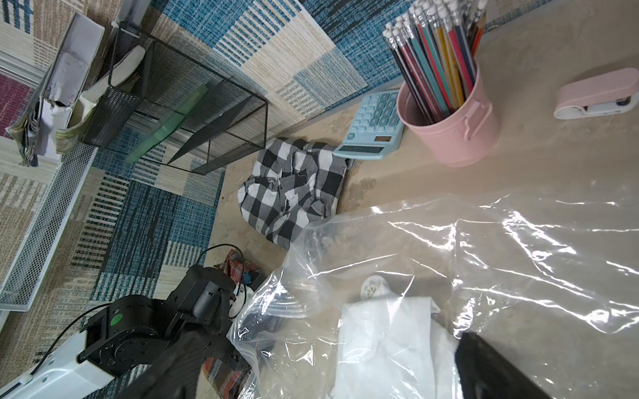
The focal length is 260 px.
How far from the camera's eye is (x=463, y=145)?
321 millimetres

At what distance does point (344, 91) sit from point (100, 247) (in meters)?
0.755

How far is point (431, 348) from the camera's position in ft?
1.078

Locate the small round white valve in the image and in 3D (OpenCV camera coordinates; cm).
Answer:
(374, 286), at (8.8, 12.8, 40.7)

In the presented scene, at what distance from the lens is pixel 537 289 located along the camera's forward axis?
275mm

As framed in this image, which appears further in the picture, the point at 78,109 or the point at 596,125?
the point at 78,109

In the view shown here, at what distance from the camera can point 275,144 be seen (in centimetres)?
69.7

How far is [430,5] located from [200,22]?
43.9cm

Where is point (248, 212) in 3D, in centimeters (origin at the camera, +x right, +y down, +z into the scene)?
(-18.2, 3.1, 68.8)

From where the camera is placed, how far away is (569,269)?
0.262 m

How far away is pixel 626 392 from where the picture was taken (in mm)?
214

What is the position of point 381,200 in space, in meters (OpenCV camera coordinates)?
(0.109, 0.001, 0.451)

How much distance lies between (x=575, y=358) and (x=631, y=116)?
9.41 inches

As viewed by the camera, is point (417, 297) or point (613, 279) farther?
point (417, 297)

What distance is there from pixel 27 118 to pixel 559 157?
85.7 cm

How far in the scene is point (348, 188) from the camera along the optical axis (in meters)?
0.513

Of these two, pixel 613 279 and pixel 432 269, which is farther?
pixel 432 269

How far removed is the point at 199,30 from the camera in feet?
1.711
